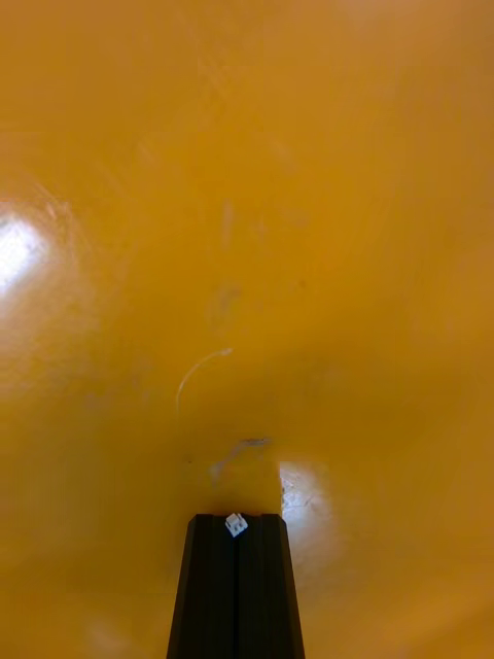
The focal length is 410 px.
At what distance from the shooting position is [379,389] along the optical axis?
0.302ft

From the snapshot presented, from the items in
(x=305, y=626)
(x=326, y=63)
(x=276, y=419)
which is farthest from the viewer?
(x=305, y=626)

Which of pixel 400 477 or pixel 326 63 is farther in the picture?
pixel 400 477

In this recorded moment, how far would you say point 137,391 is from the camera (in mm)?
92

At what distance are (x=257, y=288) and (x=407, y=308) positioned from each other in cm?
3.2

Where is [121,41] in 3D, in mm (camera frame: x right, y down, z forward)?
(-20, -50, 70)

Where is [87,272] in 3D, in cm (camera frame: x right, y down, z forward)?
(-3.1, -1.2, 8.3)

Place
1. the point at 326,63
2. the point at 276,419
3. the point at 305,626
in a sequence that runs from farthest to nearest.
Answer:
the point at 305,626 → the point at 276,419 → the point at 326,63

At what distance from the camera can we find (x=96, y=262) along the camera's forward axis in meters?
0.08

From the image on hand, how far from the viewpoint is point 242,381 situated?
91 mm

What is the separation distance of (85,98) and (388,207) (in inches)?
2.37

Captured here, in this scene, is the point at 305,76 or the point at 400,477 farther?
the point at 400,477

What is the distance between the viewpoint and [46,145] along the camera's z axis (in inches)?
2.97

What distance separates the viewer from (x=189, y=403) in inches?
3.66

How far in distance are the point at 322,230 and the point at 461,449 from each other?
0.06m

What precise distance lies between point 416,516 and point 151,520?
6.8cm

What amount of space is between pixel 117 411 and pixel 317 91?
78mm

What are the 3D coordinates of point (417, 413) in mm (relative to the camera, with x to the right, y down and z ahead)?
(42, 20, 94)

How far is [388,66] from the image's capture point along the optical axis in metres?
0.07

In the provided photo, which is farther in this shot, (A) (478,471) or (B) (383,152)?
(A) (478,471)

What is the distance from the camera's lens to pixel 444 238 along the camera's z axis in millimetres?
81

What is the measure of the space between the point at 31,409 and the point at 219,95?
3.08 inches

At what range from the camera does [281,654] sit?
0.233ft
